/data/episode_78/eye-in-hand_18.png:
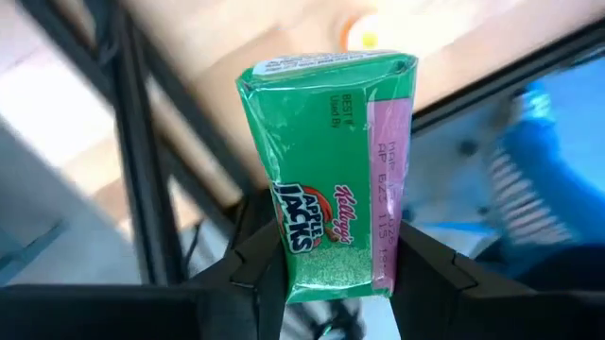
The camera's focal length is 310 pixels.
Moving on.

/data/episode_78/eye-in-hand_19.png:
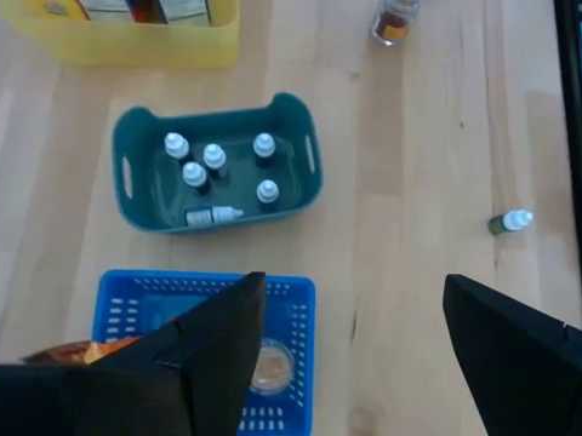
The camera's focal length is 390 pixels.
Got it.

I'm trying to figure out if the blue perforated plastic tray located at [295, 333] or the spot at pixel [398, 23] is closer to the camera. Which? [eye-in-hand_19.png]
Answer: blue perforated plastic tray located at [295, 333]
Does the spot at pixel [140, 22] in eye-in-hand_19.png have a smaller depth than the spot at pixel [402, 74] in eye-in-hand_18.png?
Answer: nope
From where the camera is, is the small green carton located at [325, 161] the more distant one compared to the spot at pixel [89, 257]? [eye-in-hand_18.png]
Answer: nope
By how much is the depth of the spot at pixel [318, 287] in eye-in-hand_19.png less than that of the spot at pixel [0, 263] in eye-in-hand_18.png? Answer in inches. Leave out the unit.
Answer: 33.0
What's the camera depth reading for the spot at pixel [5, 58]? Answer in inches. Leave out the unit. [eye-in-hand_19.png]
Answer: 14.8
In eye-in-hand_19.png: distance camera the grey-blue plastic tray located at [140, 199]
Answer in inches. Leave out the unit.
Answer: 12.9
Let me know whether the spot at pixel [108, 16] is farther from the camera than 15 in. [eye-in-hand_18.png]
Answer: nope
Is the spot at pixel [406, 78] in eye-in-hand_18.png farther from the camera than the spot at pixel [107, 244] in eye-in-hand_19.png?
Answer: nope
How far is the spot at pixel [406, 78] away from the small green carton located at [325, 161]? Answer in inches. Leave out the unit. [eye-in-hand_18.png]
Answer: 1.0
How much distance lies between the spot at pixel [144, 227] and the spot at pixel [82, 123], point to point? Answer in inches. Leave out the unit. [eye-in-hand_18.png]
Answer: 8.4
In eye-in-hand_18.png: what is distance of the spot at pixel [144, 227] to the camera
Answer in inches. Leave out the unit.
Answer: 7.4
